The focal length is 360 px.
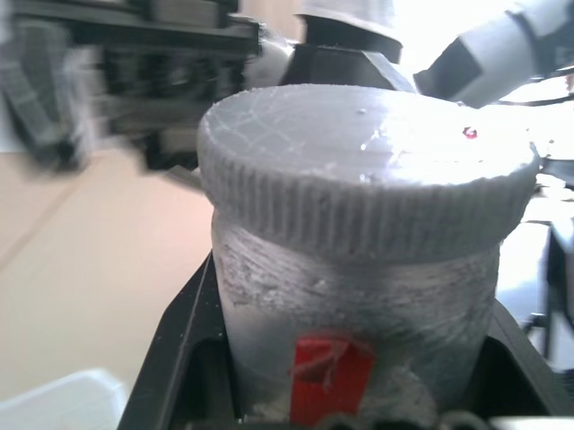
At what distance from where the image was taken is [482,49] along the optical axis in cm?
23.7

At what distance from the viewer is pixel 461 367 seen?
6.2cm

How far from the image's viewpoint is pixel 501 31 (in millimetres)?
233

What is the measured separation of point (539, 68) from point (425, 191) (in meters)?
0.261

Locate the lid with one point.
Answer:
(362, 170)

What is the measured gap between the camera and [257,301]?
56 millimetres

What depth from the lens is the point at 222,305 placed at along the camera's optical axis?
0.063m

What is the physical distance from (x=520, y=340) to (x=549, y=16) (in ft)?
0.830

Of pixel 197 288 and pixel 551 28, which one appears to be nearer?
pixel 197 288

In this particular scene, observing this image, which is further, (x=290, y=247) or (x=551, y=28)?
(x=551, y=28)

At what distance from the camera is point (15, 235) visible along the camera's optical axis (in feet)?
1.372

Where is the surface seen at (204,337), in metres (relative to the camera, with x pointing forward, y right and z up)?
(0.060, -0.014, -0.021)

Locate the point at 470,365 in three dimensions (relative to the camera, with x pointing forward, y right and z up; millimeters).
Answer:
(63, 33, -27)

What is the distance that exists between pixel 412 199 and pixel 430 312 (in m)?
0.021

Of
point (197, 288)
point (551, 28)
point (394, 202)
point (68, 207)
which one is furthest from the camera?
point (68, 207)

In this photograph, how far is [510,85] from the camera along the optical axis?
24.4 centimetres

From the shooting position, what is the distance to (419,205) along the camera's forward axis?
4.9cm

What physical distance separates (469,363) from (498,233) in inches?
0.99
